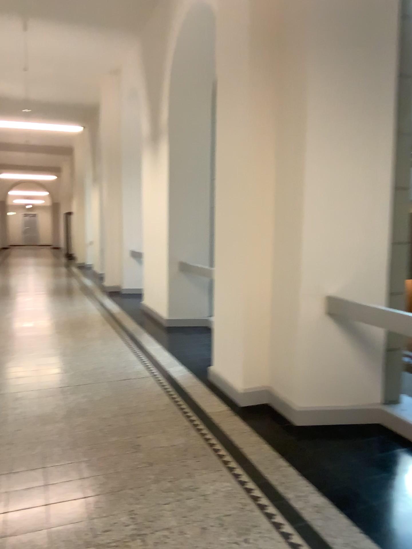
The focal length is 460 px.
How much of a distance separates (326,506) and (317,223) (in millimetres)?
1801

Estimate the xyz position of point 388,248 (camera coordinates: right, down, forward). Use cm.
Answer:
(131, -17, 329)

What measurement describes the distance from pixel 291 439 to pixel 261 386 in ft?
2.28

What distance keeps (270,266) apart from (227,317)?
62 cm

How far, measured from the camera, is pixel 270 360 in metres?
3.74

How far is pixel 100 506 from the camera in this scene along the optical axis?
92.4 inches

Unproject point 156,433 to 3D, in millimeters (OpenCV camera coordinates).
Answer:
(-350, 1117, 3174)

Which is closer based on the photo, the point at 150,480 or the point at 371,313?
the point at 150,480

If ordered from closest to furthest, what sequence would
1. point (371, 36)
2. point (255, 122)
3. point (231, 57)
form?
point (371, 36), point (255, 122), point (231, 57)

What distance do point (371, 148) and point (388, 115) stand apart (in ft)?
0.82

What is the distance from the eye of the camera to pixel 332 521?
2.24 metres

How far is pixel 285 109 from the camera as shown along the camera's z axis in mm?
3457

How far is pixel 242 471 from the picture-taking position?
8.81 ft

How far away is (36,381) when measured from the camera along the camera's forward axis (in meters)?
4.14

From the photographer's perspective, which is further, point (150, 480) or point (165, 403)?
point (165, 403)

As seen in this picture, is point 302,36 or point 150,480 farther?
point 302,36

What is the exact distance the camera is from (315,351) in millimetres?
3332

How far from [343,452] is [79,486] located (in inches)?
63.9

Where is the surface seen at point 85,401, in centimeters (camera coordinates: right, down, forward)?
(-99, 105, 373)

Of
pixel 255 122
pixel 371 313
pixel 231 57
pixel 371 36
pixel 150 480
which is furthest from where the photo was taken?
pixel 231 57

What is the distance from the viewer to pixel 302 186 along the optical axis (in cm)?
325

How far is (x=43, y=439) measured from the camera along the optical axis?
3.07 m

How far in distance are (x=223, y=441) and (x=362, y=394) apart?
1129 mm
